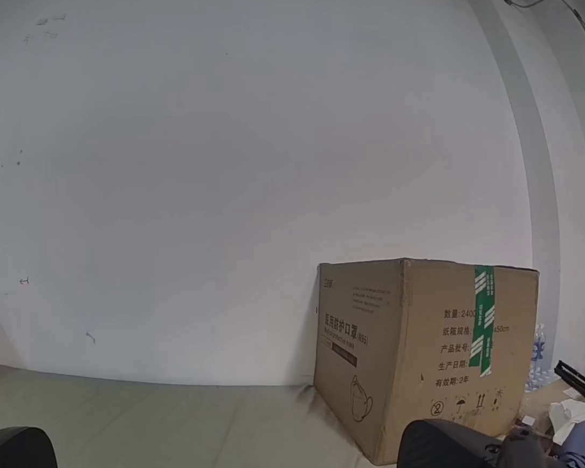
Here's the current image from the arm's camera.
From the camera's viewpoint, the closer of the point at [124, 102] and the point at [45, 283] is the point at [45, 283].
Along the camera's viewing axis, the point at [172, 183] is 116 cm out.
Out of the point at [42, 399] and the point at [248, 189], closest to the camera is the point at [42, 399].
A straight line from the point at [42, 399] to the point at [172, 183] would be 95 cm long.
